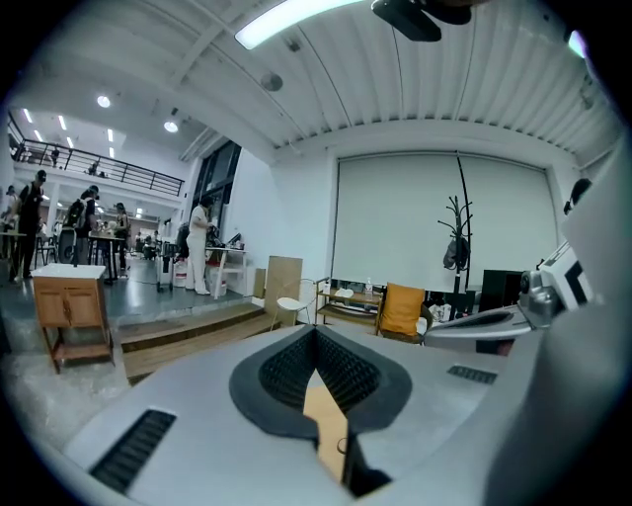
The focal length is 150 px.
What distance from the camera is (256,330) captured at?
158.7 centimetres

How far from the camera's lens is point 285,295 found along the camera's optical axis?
2.077 metres

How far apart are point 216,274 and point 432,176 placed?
10.793 ft

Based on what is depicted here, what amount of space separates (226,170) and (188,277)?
341.0 cm

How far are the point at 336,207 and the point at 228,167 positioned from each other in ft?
12.189

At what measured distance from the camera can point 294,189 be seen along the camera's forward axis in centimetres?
218.0

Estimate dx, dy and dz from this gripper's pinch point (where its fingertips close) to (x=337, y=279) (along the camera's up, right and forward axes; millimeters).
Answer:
(-286, 310, 1904)

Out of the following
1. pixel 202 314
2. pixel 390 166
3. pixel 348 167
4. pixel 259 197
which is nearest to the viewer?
pixel 202 314

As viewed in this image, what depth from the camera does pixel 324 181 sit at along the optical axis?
1.958 metres

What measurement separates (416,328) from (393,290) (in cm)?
44.8

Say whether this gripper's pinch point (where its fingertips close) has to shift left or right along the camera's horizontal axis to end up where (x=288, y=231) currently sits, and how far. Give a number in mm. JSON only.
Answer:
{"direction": "left", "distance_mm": 382}

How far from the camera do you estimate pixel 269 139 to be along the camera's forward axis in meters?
2.093

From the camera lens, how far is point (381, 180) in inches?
71.04

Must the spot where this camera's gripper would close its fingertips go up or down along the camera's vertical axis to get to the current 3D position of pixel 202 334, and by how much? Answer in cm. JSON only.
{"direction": "down", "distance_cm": 79.0}

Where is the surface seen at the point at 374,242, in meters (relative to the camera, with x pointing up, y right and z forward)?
(0.151, 0.774, 1.821)

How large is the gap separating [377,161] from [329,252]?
148.1cm

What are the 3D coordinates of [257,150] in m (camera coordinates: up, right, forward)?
(1.655, -0.903, 2.017)

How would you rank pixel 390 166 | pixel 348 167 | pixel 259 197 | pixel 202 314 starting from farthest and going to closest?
pixel 259 197, pixel 348 167, pixel 390 166, pixel 202 314

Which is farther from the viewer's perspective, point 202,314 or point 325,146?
point 325,146

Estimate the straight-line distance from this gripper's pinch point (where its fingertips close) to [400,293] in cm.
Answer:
159.5

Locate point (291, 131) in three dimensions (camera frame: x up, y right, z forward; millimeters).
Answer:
(1874, -338, 1894)

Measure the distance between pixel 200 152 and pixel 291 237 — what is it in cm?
561.9

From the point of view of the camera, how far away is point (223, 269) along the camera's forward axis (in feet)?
6.320

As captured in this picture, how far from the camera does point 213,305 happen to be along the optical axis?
1.695 meters

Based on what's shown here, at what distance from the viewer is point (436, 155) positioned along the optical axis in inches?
57.33

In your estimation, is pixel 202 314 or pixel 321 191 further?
pixel 321 191

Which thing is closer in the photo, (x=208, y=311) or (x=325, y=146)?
(x=208, y=311)
